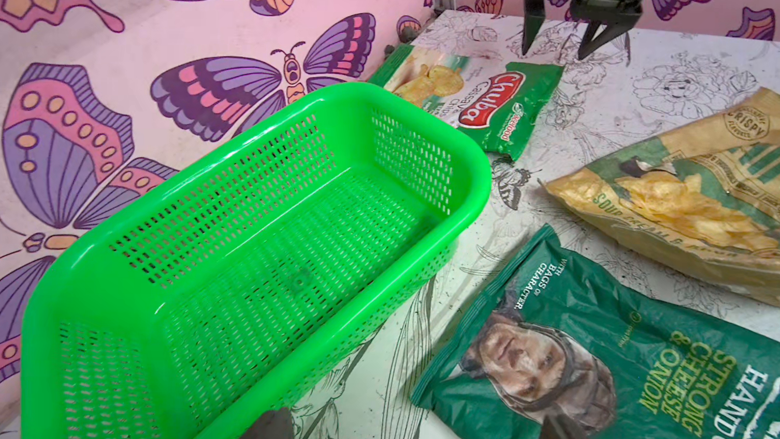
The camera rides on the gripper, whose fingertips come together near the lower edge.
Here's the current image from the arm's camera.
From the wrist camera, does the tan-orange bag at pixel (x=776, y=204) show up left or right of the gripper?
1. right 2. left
1.
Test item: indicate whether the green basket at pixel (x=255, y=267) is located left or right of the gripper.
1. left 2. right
1.
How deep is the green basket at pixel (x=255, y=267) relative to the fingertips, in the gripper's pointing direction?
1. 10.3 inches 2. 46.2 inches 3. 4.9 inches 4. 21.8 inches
1.
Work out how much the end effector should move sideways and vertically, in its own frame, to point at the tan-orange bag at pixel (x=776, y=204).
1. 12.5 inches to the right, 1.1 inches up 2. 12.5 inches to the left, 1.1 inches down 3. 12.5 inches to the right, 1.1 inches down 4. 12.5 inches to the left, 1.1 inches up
3.
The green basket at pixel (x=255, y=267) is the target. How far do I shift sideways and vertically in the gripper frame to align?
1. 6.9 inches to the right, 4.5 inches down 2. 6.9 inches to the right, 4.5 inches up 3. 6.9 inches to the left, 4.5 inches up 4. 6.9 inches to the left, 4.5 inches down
4.
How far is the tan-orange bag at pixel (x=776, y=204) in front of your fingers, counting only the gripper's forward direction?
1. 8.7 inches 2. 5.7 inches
1.
